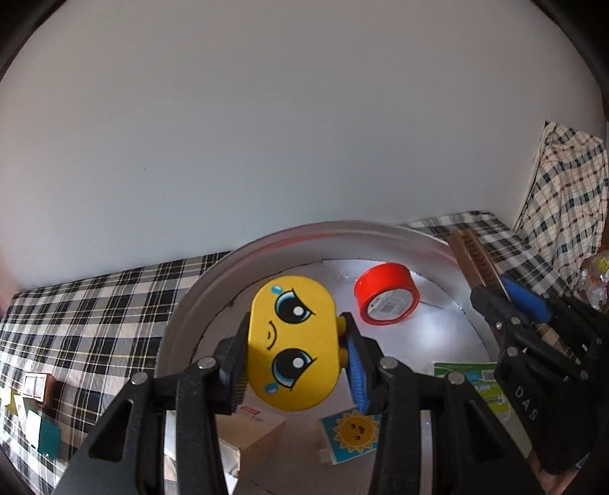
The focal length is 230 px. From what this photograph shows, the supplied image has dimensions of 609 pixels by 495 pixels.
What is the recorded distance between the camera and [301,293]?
0.328 ft

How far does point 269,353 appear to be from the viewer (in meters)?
0.086

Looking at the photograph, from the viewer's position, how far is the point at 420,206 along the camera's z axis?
34.2 centimetres

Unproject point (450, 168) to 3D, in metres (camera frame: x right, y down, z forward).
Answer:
(0.255, -0.153, 0.306)

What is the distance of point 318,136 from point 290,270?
0.529 feet

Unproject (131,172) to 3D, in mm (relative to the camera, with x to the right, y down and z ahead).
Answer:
(-204, -108, 219)

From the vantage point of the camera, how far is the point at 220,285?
0.186 metres

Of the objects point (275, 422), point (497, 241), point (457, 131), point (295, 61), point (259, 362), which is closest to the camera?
point (259, 362)

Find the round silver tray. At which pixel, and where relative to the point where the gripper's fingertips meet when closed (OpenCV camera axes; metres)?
(236, 262), offset (-0.052, -0.033, 0.064)

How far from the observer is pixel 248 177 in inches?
10.35

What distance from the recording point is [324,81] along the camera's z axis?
20.8cm

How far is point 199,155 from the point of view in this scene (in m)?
0.233

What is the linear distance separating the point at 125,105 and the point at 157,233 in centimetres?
17.9

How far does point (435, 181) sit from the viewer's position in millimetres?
317

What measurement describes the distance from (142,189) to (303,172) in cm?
20.6

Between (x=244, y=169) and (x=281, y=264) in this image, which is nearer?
(x=281, y=264)

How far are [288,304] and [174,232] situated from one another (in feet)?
0.819

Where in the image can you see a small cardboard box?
[251,426]

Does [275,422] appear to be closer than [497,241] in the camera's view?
Yes
